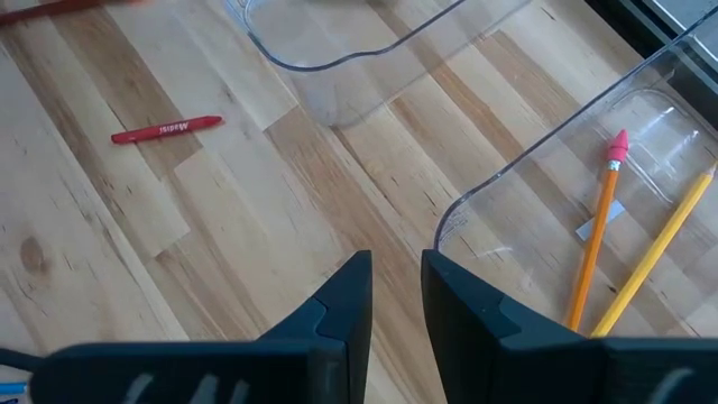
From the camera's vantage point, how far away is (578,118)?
0.931 ft

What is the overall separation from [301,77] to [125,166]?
0.158 metres

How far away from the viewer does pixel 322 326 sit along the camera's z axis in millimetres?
62

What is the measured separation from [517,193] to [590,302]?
0.093m

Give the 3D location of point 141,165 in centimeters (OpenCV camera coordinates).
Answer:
(-17.9, -3.0, 28.9)

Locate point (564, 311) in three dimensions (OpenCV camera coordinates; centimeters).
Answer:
(14.2, 7.7, 26.0)

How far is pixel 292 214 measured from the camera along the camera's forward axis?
279 millimetres

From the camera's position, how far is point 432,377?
0.256m

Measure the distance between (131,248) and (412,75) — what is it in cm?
25.8

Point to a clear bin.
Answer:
[527, 168]

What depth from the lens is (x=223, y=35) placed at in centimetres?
30.7

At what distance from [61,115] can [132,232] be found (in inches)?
4.78

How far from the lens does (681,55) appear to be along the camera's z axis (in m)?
0.278

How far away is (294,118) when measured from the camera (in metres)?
0.292

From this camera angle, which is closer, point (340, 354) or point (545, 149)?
point (340, 354)

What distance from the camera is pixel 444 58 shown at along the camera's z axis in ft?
0.974

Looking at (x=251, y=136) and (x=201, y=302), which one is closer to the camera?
(x=201, y=302)

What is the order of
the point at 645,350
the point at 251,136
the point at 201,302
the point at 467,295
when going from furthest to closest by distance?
the point at 251,136
the point at 201,302
the point at 467,295
the point at 645,350
